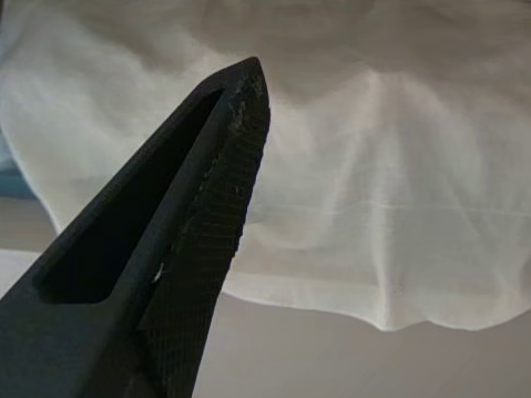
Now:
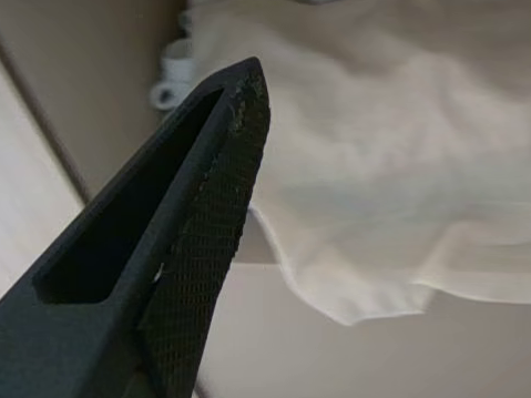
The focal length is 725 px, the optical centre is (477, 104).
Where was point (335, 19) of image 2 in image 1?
[145, 13]
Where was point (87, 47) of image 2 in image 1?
out of view
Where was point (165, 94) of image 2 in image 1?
out of view
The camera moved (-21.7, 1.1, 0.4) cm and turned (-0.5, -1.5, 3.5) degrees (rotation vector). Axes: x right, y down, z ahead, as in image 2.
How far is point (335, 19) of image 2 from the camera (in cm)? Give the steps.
Match in image 1: (145, 13)
Lens distortion: small
Corrected for the turn = (145, 13) rotated by (0.5, 1.5, -3.5) degrees = (162, 27)
Disparity in x = 162 - 335 = -173 px
Pixels from centre = 162 - 477 = -315 px
Depth = (focal length · move right - pixels from centre · move ahead) / disparity = (725 · (-21.7) - (-315) · 0.4) / (-173) = (-15732.5 - (-126)) / (-173) = -15606.5 / (-173) = 90.2 cm
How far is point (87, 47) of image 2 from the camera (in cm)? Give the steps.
Match in image 1: out of view, so can't triangulate
Depth ≈ 80.2 cm
